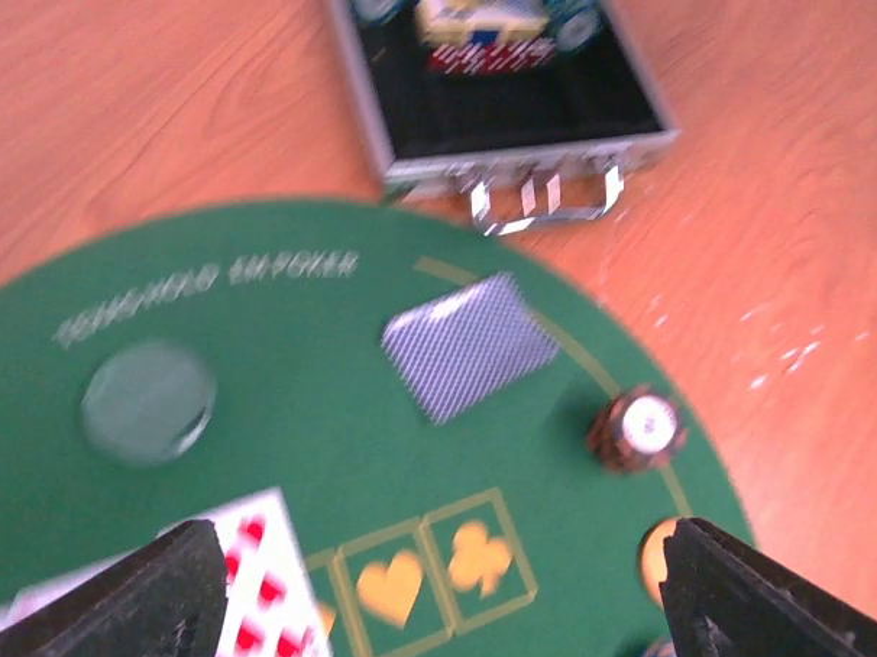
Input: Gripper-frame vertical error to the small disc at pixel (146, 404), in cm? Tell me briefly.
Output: It's 7.4 cm down in the gripper's frame.
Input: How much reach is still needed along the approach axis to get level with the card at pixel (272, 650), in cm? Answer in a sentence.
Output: Only counting the approach direction, the card at pixel (272, 650) is forward of the fingertip plane by 10.4 cm.
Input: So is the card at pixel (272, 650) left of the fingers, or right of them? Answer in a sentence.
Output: In the photo, the card at pixel (272, 650) is found to the left of the gripper.
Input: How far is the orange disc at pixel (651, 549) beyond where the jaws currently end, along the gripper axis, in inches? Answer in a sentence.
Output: The along-axis distance from the fingertips to the orange disc at pixel (651, 549) works out to 6.2 in.
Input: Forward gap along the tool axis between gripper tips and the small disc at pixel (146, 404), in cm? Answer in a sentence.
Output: The axial distance from the jaws to the small disc at pixel (146, 404) is 17.5 cm.
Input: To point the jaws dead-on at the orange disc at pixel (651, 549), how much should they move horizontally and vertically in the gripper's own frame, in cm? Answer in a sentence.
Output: It's 11.3 cm right and 15.2 cm down in the gripper's frame.
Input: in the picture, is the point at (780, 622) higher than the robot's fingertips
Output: No.
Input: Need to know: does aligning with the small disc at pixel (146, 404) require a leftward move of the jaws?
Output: Yes
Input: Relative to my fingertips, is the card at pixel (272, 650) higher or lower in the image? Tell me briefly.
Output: In the image, the card at pixel (272, 650) appears lower than the fingertips.
